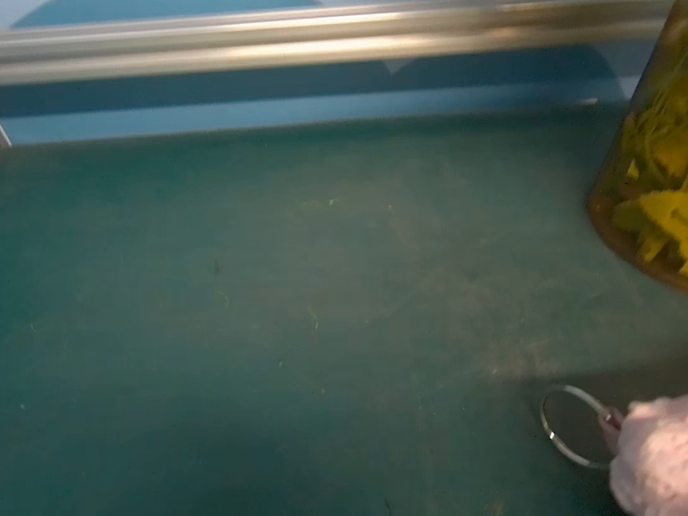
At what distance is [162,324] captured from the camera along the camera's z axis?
0.25 m

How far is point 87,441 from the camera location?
20.0 centimetres

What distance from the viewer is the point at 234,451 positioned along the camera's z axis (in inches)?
7.92

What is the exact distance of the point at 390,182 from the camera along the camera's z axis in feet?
1.15

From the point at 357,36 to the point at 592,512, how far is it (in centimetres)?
32.3

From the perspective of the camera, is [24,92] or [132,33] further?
[24,92]

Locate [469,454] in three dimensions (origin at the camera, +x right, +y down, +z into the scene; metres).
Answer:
(0.060, 0.090, 0.206)

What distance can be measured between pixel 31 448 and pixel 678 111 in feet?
1.25

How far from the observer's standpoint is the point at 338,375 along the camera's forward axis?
0.23 meters

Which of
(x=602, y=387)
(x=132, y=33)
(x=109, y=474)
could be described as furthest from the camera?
(x=132, y=33)

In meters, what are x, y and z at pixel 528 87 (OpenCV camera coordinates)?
(0.167, -0.144, 0.425)

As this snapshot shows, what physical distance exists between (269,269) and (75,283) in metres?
0.13

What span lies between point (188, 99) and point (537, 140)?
0.31 metres

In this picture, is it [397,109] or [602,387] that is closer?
[602,387]

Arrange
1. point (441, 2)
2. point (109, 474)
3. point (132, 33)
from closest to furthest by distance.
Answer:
point (109, 474) → point (132, 33) → point (441, 2)

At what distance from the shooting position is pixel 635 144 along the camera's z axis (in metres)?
0.28

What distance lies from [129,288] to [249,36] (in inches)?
8.00

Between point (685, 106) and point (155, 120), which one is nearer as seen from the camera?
point (685, 106)

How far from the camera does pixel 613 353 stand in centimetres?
24.8

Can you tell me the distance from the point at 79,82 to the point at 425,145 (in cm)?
31.1

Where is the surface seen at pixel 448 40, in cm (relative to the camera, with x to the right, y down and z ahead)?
(7.8, -15.4, 35.1)

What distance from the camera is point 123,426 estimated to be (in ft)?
0.68

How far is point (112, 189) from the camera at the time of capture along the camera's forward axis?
340 mm
